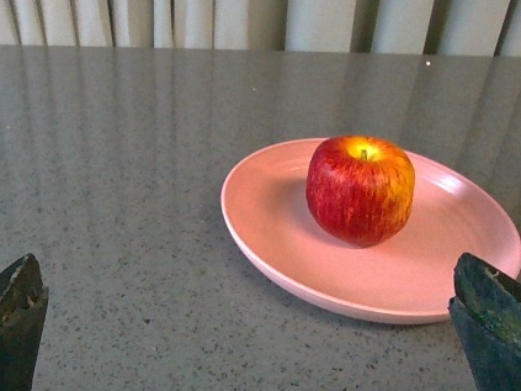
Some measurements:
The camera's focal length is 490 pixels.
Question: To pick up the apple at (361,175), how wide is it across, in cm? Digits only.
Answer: 6.6

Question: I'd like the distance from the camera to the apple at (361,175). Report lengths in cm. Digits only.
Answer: 30.4

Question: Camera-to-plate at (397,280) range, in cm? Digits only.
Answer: 31.0

